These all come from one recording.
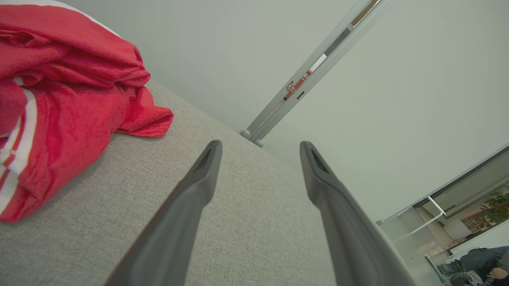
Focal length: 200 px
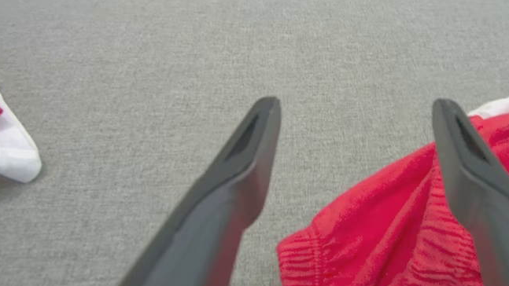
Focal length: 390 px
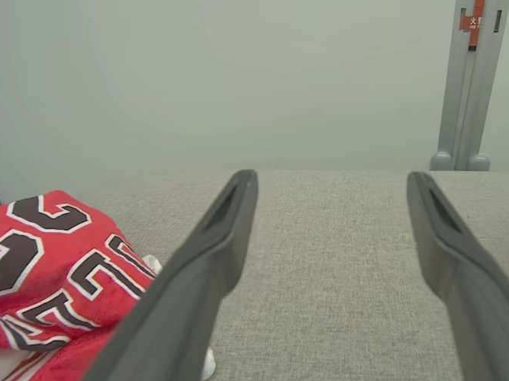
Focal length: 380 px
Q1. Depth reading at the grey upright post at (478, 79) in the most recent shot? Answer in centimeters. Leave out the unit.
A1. 56.9

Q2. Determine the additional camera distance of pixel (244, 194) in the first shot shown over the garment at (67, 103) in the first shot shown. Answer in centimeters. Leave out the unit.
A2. 13.4

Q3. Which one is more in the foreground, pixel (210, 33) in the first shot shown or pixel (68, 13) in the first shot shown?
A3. pixel (68, 13) in the first shot shown

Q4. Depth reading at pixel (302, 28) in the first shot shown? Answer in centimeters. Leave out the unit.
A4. 59.7

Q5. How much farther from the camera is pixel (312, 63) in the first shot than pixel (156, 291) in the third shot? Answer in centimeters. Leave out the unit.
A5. 57.7

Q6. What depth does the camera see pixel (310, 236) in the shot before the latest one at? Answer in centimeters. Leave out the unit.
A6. 15.2

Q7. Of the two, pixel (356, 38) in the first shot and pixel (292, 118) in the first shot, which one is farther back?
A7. pixel (292, 118) in the first shot

